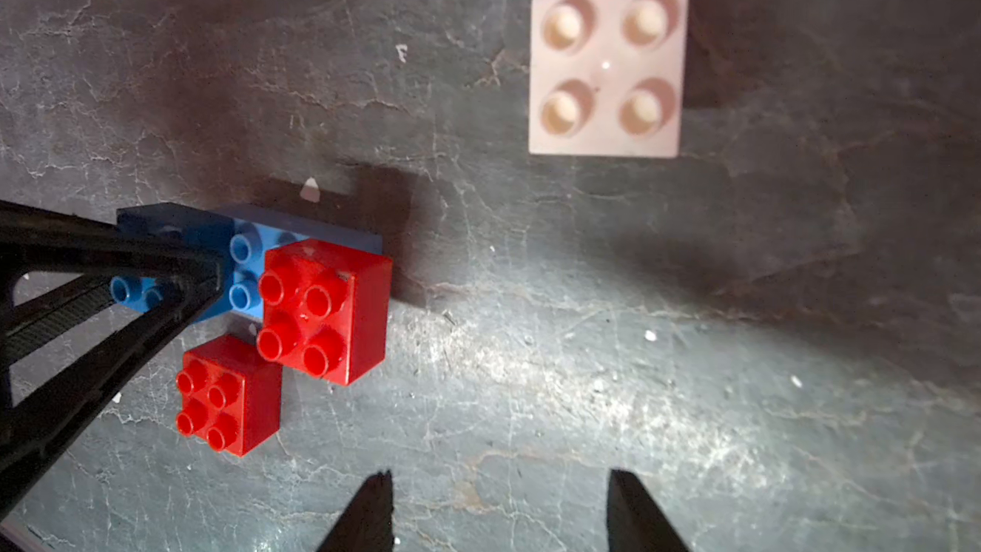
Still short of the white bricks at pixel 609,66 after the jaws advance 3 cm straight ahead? yep
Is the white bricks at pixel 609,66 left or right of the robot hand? right
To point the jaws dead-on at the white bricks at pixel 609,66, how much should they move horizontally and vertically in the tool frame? right by 2.3 cm / up by 6.9 cm
